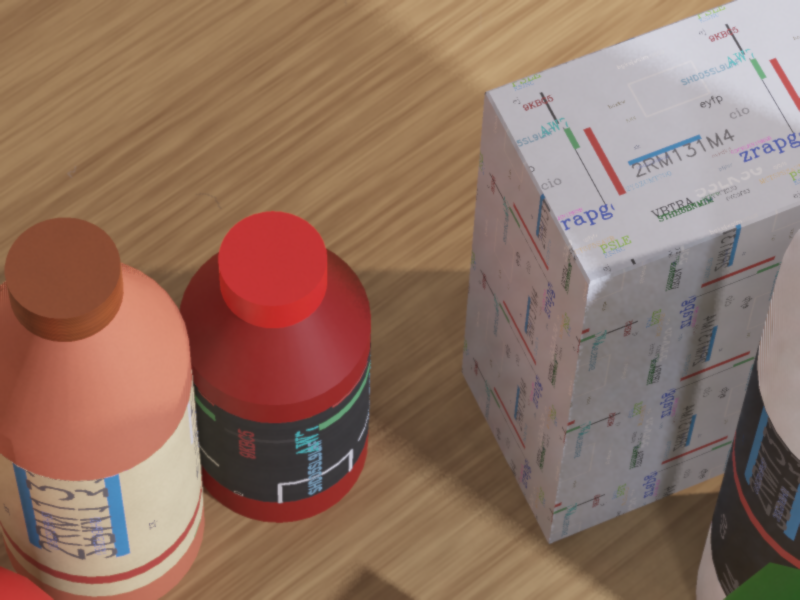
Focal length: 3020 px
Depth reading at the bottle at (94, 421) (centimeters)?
80.5 cm
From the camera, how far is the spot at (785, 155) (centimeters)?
79.6 cm
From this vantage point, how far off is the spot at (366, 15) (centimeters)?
101.3 cm
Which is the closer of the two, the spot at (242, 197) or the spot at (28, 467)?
the spot at (28, 467)
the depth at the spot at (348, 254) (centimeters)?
96.9 cm
